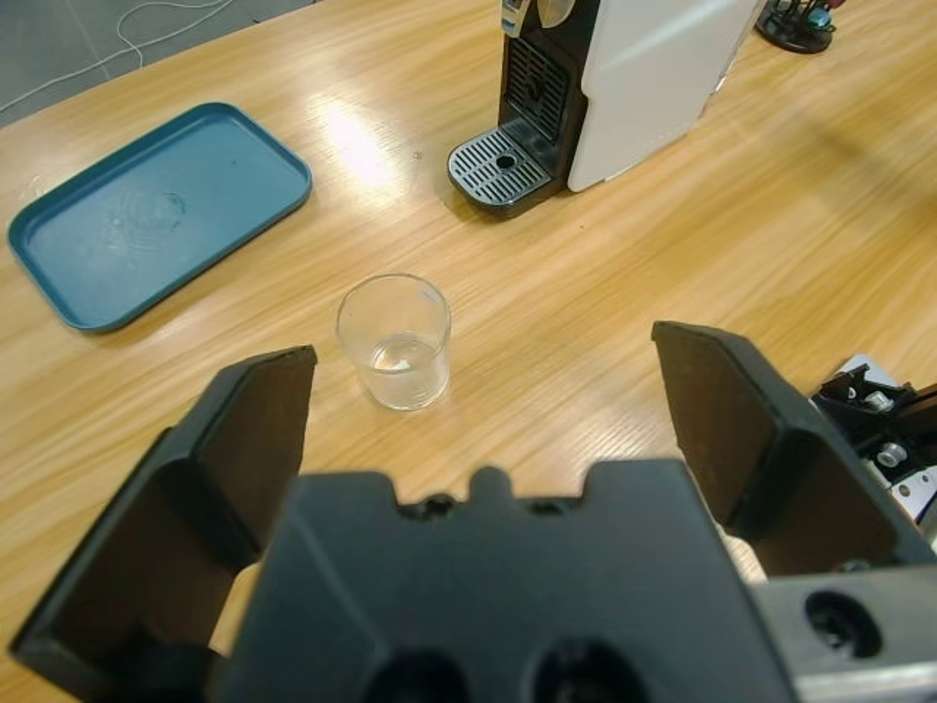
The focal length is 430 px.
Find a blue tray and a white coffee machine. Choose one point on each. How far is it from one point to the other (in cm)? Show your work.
Blue tray: at (128, 230), depth ≈ 38.5 cm
White coffee machine: at (606, 79), depth ≈ 32.0 cm
Gap across the image ≈ 41.8 cm
Depth gap = 38.5 - 32.0 = 6.5 cm
Distance = sqrt(gap across the image^2 + depth gap^2) = sqrt(41.8^2 + 6.5^2) = 42.3 cm
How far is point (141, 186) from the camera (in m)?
0.40
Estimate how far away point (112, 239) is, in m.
0.38
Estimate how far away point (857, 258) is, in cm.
41.6
